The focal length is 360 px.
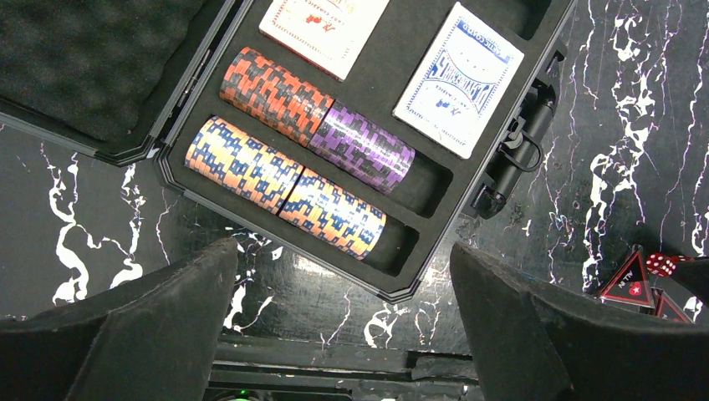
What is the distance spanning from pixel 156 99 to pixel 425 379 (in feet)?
1.084

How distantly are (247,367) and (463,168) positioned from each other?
0.832 ft

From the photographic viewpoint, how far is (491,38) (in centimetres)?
25.9

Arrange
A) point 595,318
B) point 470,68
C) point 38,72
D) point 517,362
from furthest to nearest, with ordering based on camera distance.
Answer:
point 470,68
point 38,72
point 517,362
point 595,318

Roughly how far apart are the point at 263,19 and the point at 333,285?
0.703 feet

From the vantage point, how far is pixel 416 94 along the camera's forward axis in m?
0.255

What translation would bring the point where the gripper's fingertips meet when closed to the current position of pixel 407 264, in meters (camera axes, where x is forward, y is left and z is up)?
(0.126, -0.048, -0.028)

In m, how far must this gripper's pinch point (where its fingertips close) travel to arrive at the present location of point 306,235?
0.112

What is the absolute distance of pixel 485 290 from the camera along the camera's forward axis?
11.1 cm

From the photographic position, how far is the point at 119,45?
0.703 feet

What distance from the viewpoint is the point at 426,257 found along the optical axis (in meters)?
0.276

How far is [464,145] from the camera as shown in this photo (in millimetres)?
264

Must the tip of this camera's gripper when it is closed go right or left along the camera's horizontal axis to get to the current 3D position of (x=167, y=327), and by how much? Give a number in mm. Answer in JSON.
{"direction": "left", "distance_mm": 44}

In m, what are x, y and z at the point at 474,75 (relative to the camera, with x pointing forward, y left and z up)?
(0.261, -0.092, 0.093)

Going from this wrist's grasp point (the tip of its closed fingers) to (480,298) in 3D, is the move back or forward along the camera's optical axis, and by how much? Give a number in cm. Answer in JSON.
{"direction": "back", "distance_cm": 3.4}

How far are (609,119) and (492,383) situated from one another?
0.353 m

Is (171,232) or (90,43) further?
(171,232)

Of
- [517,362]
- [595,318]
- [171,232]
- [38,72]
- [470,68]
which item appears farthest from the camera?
[171,232]

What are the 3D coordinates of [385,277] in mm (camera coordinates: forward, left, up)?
(273, -29, -56)

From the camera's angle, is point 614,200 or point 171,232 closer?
point 171,232

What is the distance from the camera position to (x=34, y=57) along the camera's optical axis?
0.628 feet

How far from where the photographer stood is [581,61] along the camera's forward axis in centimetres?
34.1

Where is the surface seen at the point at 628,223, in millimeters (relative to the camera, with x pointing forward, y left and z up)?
(366, -287, -20)

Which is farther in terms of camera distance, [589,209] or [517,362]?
[589,209]

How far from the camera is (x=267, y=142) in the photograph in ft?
0.814

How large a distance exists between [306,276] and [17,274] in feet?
0.733

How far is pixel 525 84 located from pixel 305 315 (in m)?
0.261
